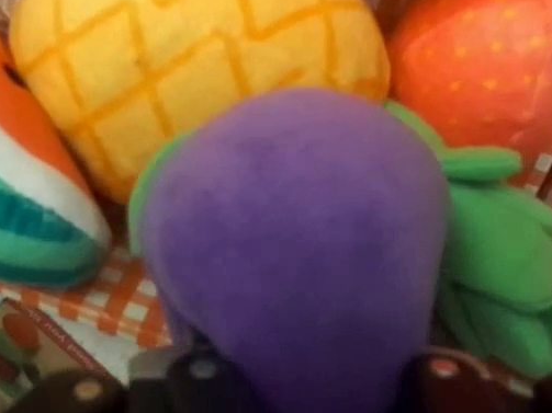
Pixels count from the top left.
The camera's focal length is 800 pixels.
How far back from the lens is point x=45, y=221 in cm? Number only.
19.0
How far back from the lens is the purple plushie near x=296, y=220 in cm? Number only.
13.4
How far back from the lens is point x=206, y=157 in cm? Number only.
14.1
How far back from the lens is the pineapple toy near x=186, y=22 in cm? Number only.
19.1
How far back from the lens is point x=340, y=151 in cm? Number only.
13.9
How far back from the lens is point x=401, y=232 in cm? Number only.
13.8
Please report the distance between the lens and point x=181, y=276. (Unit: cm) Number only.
14.0
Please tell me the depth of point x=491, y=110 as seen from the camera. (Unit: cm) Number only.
22.0
